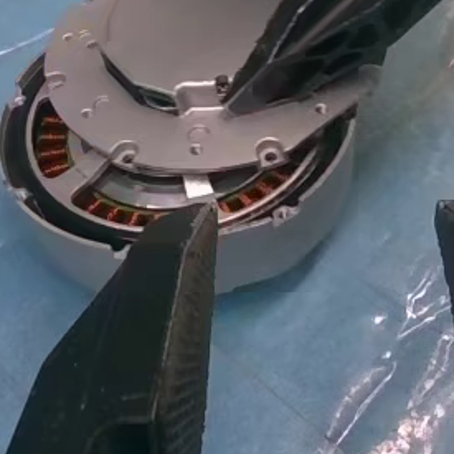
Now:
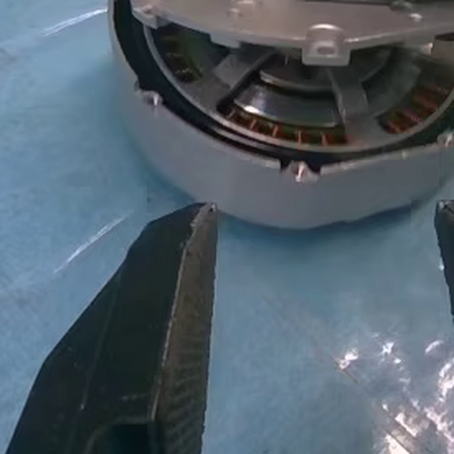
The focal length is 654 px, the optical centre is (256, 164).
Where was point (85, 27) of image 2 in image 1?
out of view
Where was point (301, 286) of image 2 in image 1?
hidden
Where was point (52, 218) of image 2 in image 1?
out of view
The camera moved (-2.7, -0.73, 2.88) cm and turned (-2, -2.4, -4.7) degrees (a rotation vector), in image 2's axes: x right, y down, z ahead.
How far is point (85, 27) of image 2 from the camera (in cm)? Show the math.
In image 1: out of view, so can't triangulate
Depth: about 20.0 cm
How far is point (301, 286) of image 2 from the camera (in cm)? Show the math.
In image 1: hidden, so can't triangulate
Depth: about 14.9 cm
